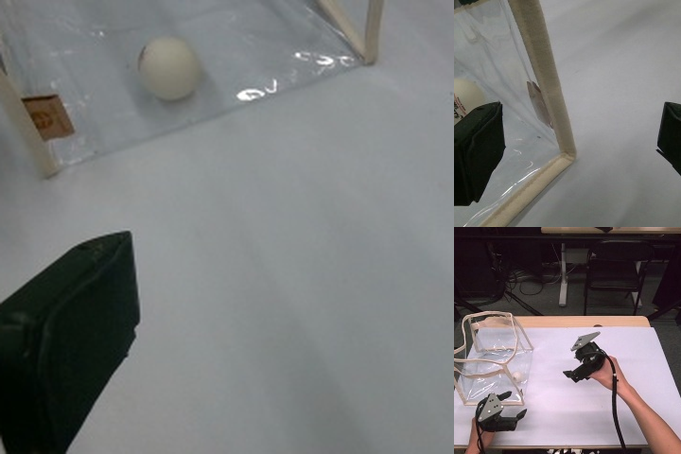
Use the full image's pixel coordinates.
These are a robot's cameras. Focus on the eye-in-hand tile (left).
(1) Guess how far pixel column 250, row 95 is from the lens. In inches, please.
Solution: Roughly 11.6 inches.
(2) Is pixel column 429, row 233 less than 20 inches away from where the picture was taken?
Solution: Yep.
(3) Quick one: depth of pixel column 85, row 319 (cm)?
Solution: Roughly 7.3 centimeters.
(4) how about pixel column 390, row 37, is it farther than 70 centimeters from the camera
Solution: Nope.
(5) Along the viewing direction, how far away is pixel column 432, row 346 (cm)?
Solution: Roughly 20.9 centimeters.
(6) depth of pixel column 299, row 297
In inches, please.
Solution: Roughly 8.9 inches.
